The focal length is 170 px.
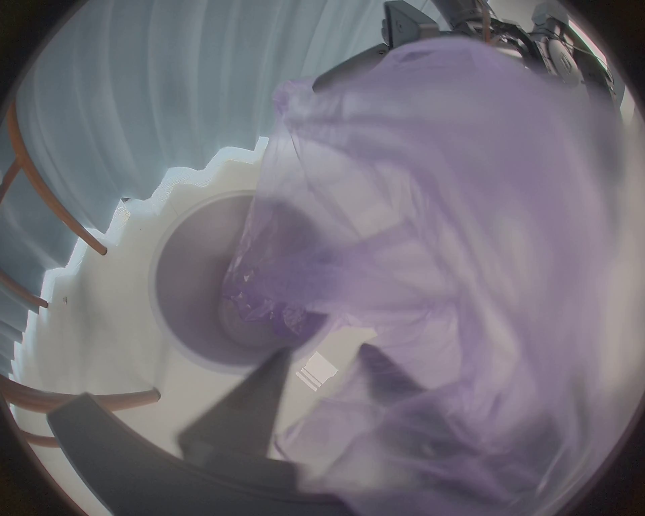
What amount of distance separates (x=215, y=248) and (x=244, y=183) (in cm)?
37.8

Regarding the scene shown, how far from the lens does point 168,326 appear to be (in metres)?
0.126

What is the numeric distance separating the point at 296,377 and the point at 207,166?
0.721 metres

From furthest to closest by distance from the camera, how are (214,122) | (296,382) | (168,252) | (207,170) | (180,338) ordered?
(207,170)
(214,122)
(296,382)
(168,252)
(180,338)

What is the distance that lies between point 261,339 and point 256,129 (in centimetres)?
68.1

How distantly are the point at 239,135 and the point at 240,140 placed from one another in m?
0.023

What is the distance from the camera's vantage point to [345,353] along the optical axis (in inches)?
15.15

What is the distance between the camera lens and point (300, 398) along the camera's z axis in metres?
0.310

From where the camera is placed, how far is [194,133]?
363 millimetres

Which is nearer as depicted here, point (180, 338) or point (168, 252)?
point (180, 338)

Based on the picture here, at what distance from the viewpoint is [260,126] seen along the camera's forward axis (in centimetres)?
54.4

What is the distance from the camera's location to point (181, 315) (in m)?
0.172

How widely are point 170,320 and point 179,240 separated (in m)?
0.103

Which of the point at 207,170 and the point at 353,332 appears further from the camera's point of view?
the point at 207,170

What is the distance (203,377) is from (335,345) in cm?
30.4

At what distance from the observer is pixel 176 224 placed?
0.567 feet

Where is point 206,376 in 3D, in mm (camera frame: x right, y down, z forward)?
(-242, 246, 277)

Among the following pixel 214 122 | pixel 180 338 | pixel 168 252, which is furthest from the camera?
pixel 214 122

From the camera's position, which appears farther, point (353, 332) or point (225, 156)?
point (225, 156)

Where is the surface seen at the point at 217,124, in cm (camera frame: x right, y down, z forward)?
(-34.9, -44.5, 43.2)

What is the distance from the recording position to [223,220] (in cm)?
23.9

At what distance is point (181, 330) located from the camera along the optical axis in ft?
0.481

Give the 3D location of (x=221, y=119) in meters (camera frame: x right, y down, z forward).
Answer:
(-0.336, -0.466, 0.434)
